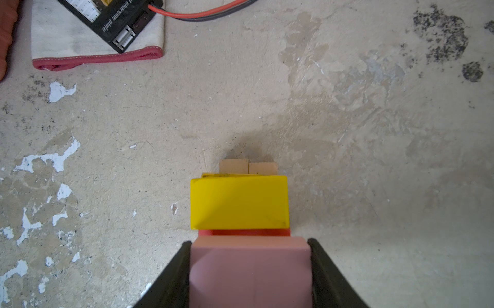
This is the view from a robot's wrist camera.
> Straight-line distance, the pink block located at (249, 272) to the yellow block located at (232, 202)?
It comes to 34 millimeters.
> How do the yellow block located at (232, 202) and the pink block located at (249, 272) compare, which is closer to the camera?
I'd say the pink block.
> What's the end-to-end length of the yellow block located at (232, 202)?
Roughly 57 millimeters.
